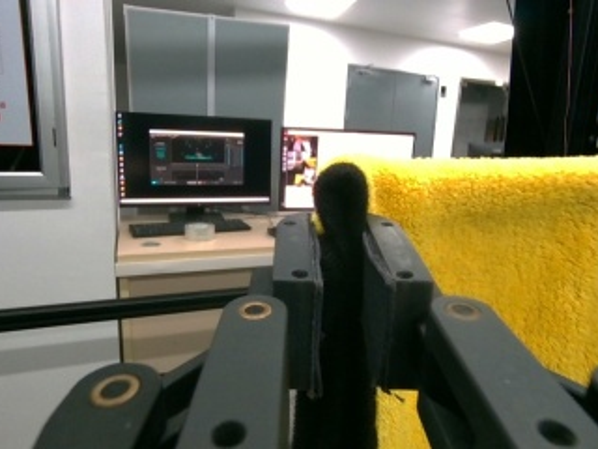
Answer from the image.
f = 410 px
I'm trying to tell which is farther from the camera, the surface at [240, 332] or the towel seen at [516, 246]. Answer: The towel seen at [516, 246]
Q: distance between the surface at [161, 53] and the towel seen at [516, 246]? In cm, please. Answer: 181.9 cm
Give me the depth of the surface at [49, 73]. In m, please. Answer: 0.997 m
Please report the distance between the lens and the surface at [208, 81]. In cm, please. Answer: 177.8 cm
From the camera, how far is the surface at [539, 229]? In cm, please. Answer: 14.7 cm
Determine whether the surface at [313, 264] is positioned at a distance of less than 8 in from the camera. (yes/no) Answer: Yes
